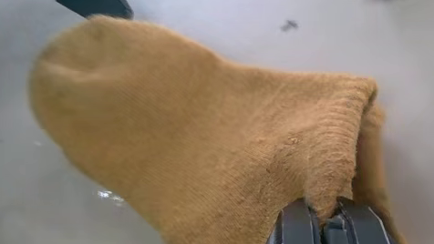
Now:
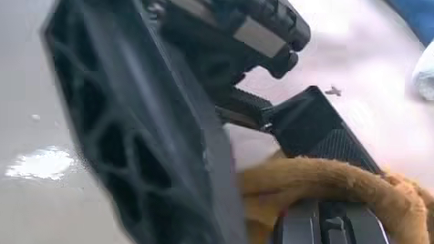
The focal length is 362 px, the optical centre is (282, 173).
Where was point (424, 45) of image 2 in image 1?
out of view
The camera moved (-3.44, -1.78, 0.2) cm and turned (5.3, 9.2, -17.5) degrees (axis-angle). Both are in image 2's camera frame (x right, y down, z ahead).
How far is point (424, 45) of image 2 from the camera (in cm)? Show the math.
In image 1: out of view, so can't triangulate
Depth ≈ 23.0 cm
